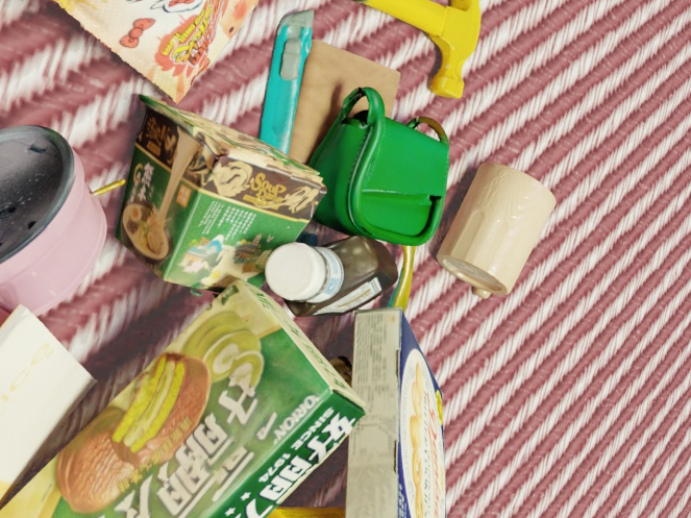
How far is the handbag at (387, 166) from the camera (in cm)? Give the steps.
Edges: (374, 89), (375, 239)
Actual size ≈ 12.7 cm
Size in the image = √((375 - 374)² + (239 - 89)²) = 150 px
Focal length ≈ 960 px
Depth = focal length · actual size / size in the image = 960 · 12.7 / 150 = 81.3 cm
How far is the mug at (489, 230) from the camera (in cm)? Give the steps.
Edges: (530, 176), (472, 291)
Actual size ≈ 12.9 cm
Size in the image = √((530 - 472)² + (291 - 176)²) = 129 px
Depth = focal length · actual size / size in the image = 960 · 12.9 / 129 = 96.0 cm
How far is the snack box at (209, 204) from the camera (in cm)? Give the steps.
Edges: (132, 145), (312, 218)
Actual size ≈ 13.7 cm
Size in the image = √((312 - 132)² + (218 - 145)²) = 194 px
Depth = focal length · actual size / size in the image = 960 · 13.7 / 194 = 67.8 cm
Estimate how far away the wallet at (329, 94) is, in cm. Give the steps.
Edges: (337, 47), (305, 164)
Actual size ≈ 10.2 cm
Size in the image = √((337 - 305)² + (164 - 47)²) = 121 px
Depth = focal length · actual size / size in the image = 960 · 10.2 / 121 = 80.9 cm
